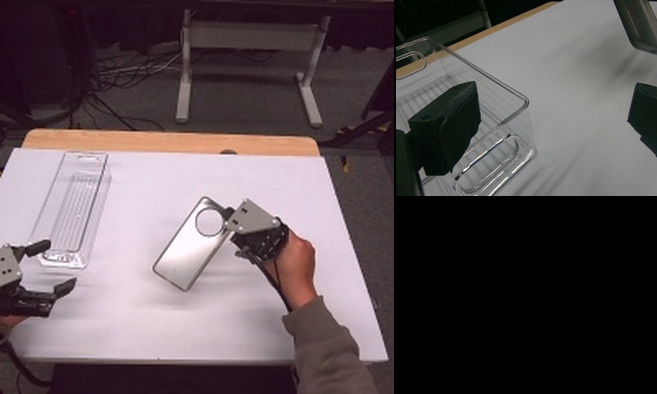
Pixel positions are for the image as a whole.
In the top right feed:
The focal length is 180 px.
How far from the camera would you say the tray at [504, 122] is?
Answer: 13.0 centimetres from the camera.
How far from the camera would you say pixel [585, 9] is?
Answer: 51.4 centimetres from the camera.
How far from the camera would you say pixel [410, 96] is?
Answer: 30.4 centimetres from the camera.
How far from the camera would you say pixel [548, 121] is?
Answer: 21.5 centimetres from the camera.
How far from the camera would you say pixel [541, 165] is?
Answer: 17.3 centimetres from the camera.
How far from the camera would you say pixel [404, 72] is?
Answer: 31.6 centimetres from the camera.
